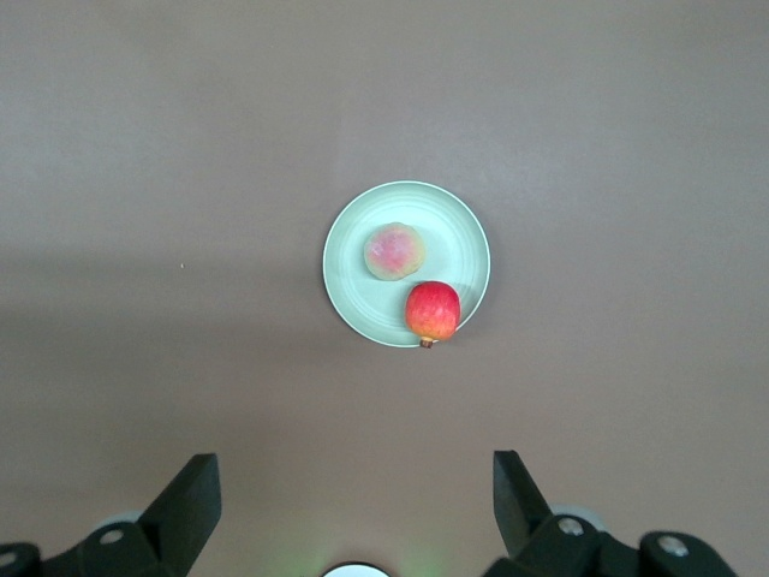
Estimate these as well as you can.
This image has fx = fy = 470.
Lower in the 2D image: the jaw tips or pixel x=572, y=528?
Pixel x=572, y=528.

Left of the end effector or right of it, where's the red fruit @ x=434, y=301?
Right.

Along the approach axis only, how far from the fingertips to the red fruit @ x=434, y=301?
42.2 cm.

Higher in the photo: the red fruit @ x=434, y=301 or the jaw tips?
The red fruit @ x=434, y=301.

